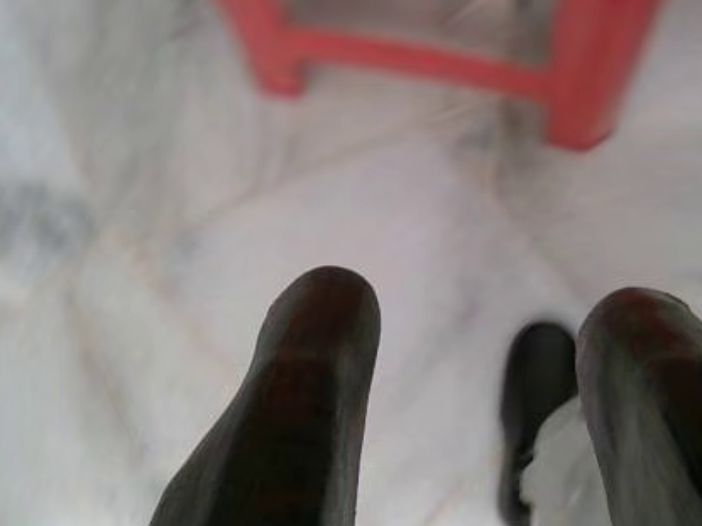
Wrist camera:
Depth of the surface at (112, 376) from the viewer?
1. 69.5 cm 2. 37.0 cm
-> 1
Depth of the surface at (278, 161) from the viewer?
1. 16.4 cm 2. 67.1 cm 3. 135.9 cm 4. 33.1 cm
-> 2
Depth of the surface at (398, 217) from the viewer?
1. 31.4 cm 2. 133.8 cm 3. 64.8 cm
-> 3
